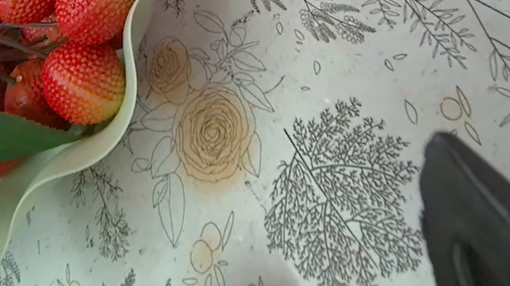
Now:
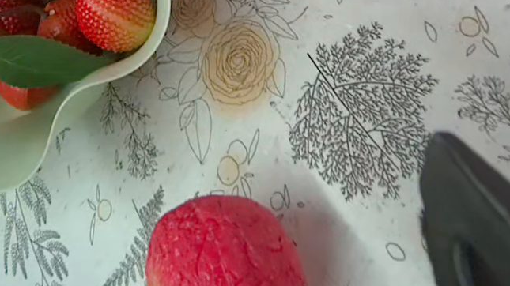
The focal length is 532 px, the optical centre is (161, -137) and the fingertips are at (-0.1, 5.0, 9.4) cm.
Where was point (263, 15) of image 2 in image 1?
[239, 83]
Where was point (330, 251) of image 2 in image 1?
out of view
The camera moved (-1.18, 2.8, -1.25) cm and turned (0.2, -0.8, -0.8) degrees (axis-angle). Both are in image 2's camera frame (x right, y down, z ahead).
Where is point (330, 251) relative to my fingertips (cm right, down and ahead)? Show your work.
Match in image 1: out of view, so can't triangulate
Depth ≈ 19.4 cm
Right of the camera ≈ 6.2 cm
Down from the camera ≈ 13.3 cm
From the fingertips = (right, down, depth) - fingertips = (6.2, 13.3, 19.4) - (-0.1, 5.0, 9.4) = (6.3, 8.3, 10.0) cm
Is that point where the fingertips would close? no
